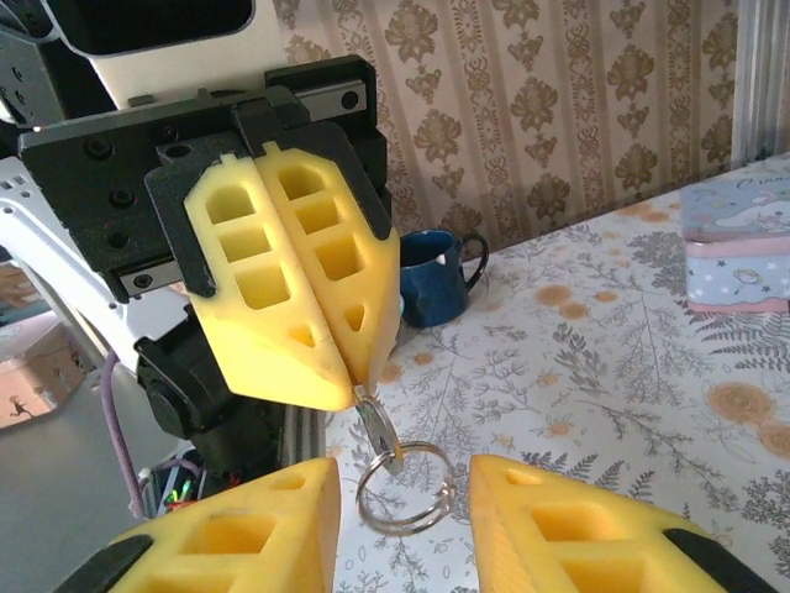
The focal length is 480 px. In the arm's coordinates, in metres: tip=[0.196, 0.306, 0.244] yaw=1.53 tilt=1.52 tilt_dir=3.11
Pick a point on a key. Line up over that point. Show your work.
Key: at (379, 418)
Spot straight below the gripper: below the image
Offset right in the image ≈ -0.005 m
Offset up in the image ≈ 0.016 m
Image right, in the arm's axes = (cos(yaw), sin(yaw)) = (cos(1.53), sin(1.53)) = (0.041, 0.999)
Image up, in the arm's axes = (-sin(yaw), cos(yaw)) = (-0.999, 0.041)
Move = offset right × image right + offset up × image up = -0.005 × (0.041, 0.999) + 0.016 × (-0.999, 0.041) = (-0.016, -0.004) m
New position = tip + move = (0.196, 0.306) + (-0.016, -0.004) = (0.180, 0.302) m
Distance to move = √((-0.016)² + (-0.004)²) = 0.016 m
Already lined up (within 0.02 m)? 0.016 < 0.02, so yes
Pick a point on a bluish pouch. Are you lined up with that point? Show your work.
Bluish pouch: at (740, 241)
Spot straight below the gripper: below the image
Offset right in the image ≈ 0.254 m
Offset up in the image ≈ 0.302 m
Image right, in the arm's axes = (cos(yaw), sin(yaw)) = (cos(1.53), sin(1.53)) = (0.041, 0.999)
Image up, in the arm's axes = (-sin(yaw), cos(yaw)) = (-0.999, 0.041)
Move = offset right × image right + offset up × image up = 0.254 × (0.041, 0.999) + 0.302 × (-0.999, 0.041) = (-0.291, 0.266) m
New position = tip + move = (0.196, 0.306) + (-0.291, 0.266) = (-0.095, 0.572) m
Distance to move = √((-0.291)² + 0.266²) = 0.394 m
Lined up (within 0.02 m)? 0.394 ≥ 0.02, so no
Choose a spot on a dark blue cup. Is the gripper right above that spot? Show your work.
Dark blue cup: at (435, 276)
Spot straight below the gripper: below the image
Offset right in the image ≈ 0.000 m
Offset up in the image ≈ 0.397 m
Image right, in the arm's axes = (cos(yaw), sin(yaw)) = (cos(1.53), sin(1.53)) = (0.041, 0.999)
Image up, in the arm's axes = (-sin(yaw), cos(yaw)) = (-0.999, 0.041)
Move = offset right × image right + offset up × image up = 0.000 × (0.041, 0.999) + 0.397 × (-0.999, 0.041) = (-0.397, 0.016) m
New position = tip + move = (0.196, 0.306) + (-0.397, 0.016) = (-0.201, 0.322) m
Distance to move = √((-0.397)² + 0.016²) = 0.397 m
Lined up (within 0.02 m)? 0.397 ≥ 0.02, so no
